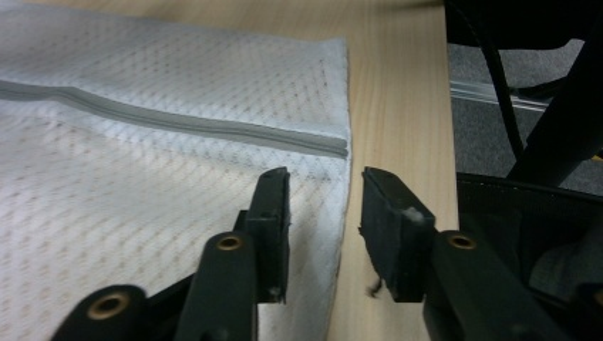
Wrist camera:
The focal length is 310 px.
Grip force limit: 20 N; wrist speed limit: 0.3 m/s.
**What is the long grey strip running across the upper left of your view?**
It is a zipper.

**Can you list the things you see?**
White fabric item with a grey zipper, wooden table, black cable, grey carpet, gripper fingers

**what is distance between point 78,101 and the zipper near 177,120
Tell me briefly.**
Around 0.056 m.

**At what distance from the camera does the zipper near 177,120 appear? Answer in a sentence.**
That's 0.160 m.

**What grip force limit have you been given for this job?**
20 N

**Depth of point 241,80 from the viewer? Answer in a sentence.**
It's about 0.180 m away.

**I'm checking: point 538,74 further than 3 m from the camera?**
nope

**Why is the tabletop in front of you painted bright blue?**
It isn't blue; it's a light wood colour.

